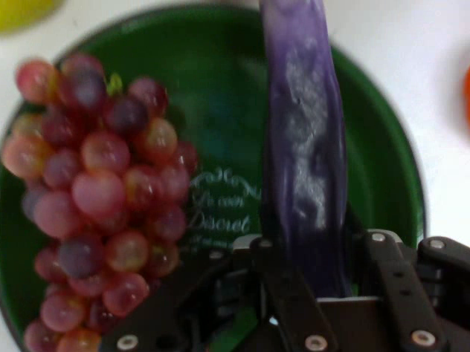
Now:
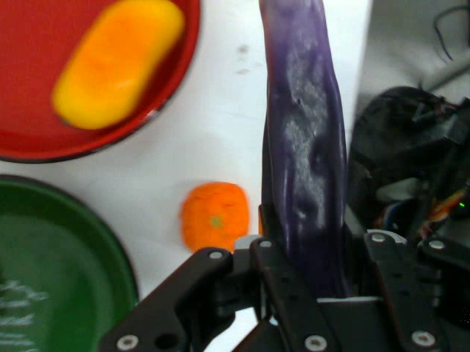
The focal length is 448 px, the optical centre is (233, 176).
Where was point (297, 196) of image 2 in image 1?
moved
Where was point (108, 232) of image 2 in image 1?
[373, 101]
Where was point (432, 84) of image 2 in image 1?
out of view
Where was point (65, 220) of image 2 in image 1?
hidden
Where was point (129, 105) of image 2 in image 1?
out of view
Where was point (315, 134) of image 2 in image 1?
moved
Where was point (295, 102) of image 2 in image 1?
moved
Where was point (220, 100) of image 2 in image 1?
out of view
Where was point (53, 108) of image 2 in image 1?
out of view
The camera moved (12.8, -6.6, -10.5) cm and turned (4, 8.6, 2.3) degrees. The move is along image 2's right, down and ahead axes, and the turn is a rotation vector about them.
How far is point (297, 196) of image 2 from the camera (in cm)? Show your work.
Same point in image 1: it moved, so can't triangulate
Depth ~ 17.5 cm
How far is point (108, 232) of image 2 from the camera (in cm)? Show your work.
Same point in image 1: (373, 101)
Lens distortion: small
With the camera's turn undone = (373, 101) rotated by (-4, -8.6, -2.3) degrees = (299, 131)
Shift in x = 299 - 108 = 191 px
Pixels from centre = 299 - 233 = 66 px
Depth = (focal length * move right - pixels from centre * move ahead) / shift = (448 * 12.8 - 66 * (-10.5)) / 191 = (5734.4 - (-693)) / 191 = 6427.4 / 191 = 33.7 cm
